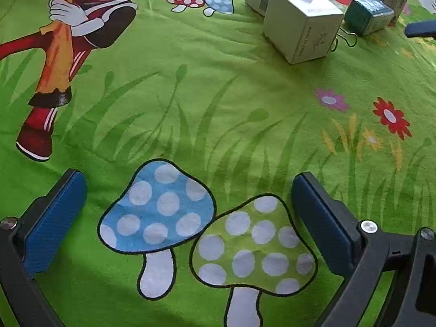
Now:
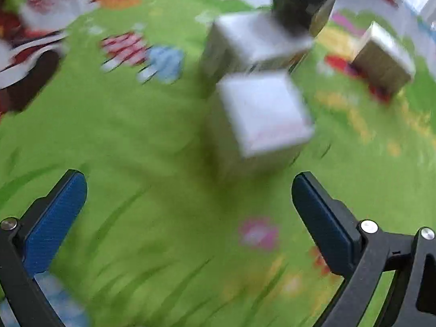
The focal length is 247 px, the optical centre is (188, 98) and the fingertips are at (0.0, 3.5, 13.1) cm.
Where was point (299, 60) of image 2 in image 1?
out of view
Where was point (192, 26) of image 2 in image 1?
out of view
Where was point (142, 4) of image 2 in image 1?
out of view
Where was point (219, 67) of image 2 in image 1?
out of view
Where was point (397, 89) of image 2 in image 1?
[398, 14]
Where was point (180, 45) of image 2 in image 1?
out of view
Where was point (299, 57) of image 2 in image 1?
out of view
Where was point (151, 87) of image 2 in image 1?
[216, 17]
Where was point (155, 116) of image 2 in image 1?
[226, 32]
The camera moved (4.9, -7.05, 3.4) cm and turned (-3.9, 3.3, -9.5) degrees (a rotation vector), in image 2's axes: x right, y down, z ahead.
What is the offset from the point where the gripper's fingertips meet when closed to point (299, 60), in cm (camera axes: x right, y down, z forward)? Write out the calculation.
Same point in image 1: out of view, so can't triangulate
Depth ≈ 16.3 cm
Right of the camera ≈ 7.9 cm
Down from the camera ≈ -2.8 cm
Offset = (right, down, depth) − fingertips = (7.9, -2.8, 16.3) − (0.0, 3.5, 13.1) = (7.9, -6.3, 3.2) cm
Would the fingertips close on that exact spot? no
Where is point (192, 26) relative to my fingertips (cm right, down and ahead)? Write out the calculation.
Same point in image 1: out of view, so can't triangulate
Depth ≈ 20.4 cm
Right of the camera ≈ 0.3 cm
Down from the camera ≈ -6.1 cm
Offset = (right, down, depth) − fingertips = (0.3, -6.1, 20.4) − (0.0, 3.5, 13.1) = (0.3, -9.6, 7.3) cm
Would the fingertips close on that exact spot? no
